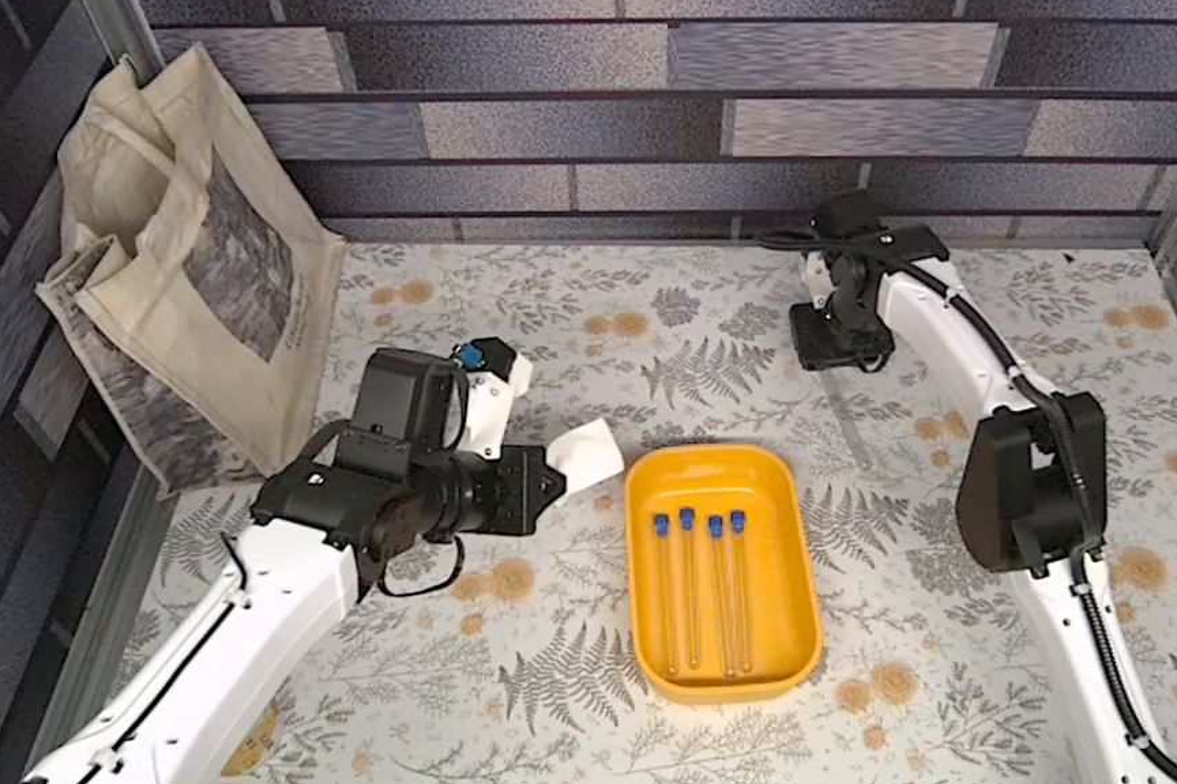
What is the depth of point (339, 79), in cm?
109.1
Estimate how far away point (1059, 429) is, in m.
0.743
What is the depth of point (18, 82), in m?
0.876
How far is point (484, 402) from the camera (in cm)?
75.0
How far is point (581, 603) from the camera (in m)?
0.936
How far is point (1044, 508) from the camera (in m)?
0.724
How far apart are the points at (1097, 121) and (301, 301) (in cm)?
93.0
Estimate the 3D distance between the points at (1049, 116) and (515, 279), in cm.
65.6
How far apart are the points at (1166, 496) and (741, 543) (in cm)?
44.3
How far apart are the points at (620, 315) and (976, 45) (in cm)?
49.4
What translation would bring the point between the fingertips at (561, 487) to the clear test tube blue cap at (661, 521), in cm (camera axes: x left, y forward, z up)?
-8.5, 16.5, -5.9
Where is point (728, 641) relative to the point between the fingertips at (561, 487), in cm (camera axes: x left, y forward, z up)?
-14.5, 8.1, -15.3
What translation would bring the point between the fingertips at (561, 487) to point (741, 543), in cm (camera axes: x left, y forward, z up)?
-16.4, 15.2, -7.9
